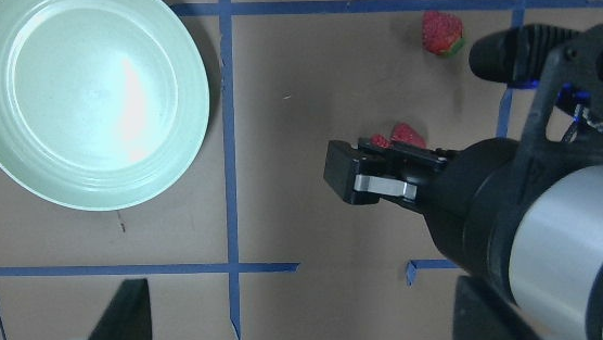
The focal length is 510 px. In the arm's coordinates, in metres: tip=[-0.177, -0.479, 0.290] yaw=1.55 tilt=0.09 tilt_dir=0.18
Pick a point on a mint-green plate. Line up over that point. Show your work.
Mint-green plate: at (86, 84)
Where the gripper would land: (279, 114)
Error right in the picture: about -0.161 m
Error up in the picture: about 0.030 m
Picture right, in the arm's axes = (cos(yaw), sin(yaw)) = (cos(1.55), sin(1.55)) = (0.021, 1.000)
Picture up, in the arm's axes = (-sin(yaw), cos(yaw)) = (-1.000, 0.021)
Move = error right * picture right + error up * picture up = -0.161 * (0.021, 1.000) + 0.030 * (-1.000, 0.021) = (-0.033, -0.160) m
Target = tip + move = (-0.177, -0.479) + (-0.033, -0.160) = (-0.210, -0.639) m
Length of the move = sqrt((-0.033)^2 + (-0.160)^2) = 0.163 m
Lined up to begin with (within 0.02 m)? 0.163 >= 0.02, so no
